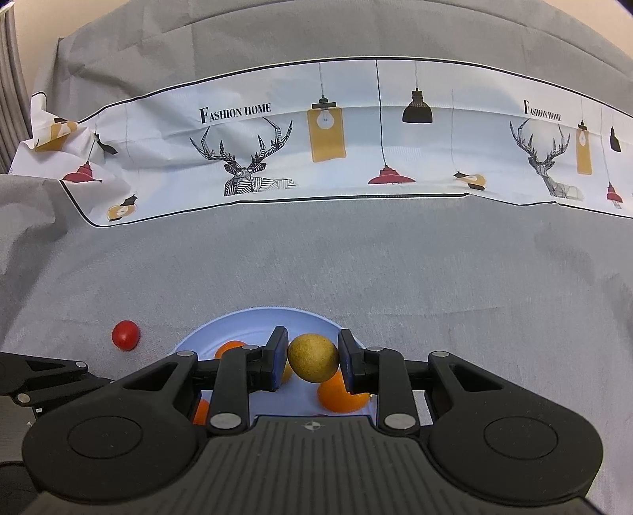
[request] Let me know the depth of the plate at (253, 321). [centimetres]
[reply] Its depth is about 27.4 cm.
[request] Can you tell if point (276, 269) is more than 20 cm away from the camera? Yes or no?
[reply] yes
[request] Depth-wise, the tan round fruit at (312, 358) or point (84, 255): which comes first?
[reply] The tan round fruit at (312, 358) is closest.
[request] Given 16 cm, is point (293, 320) nearer the camera than that? Yes or no?
[reply] no
[request] Distance from the plate at (253, 321) to the tan round fruit at (312, 358) in centimetres?
[reply] Roughly 15.9 cm in a straight line.
[request] Which one is closer up, point (440, 347) or point (486, 58)?
[reply] Point (440, 347), I think.
